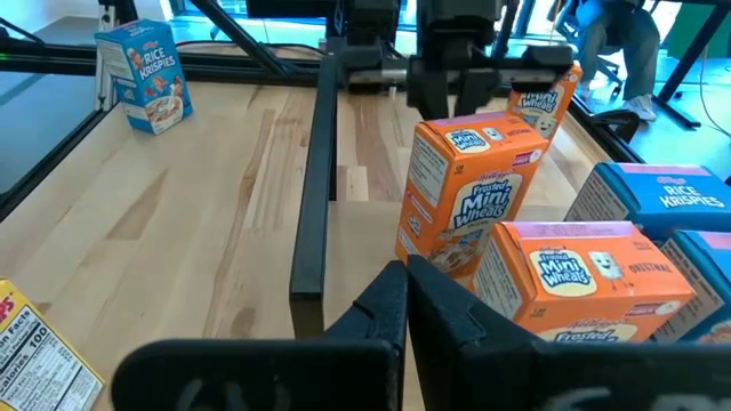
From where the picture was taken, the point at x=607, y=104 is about 9.4 feet away.
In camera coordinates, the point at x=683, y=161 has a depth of 7.6 feet.
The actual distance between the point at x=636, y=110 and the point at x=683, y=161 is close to 2.0 feet.
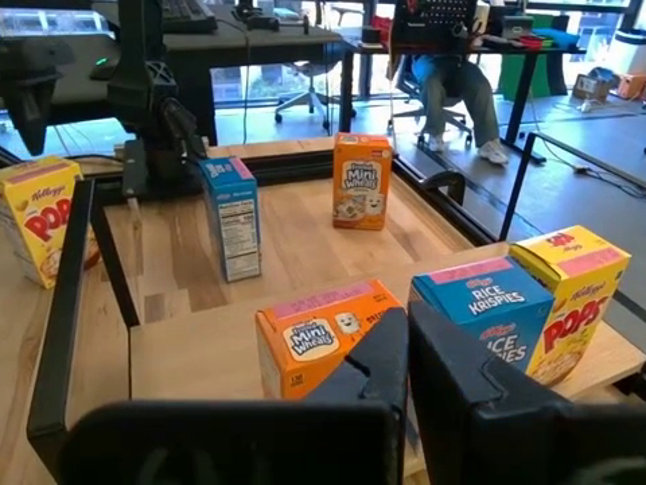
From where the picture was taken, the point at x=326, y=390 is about 0.2 feet away.
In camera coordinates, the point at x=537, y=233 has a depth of 7.5 feet.
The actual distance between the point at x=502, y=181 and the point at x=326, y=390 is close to 10.0 feet.
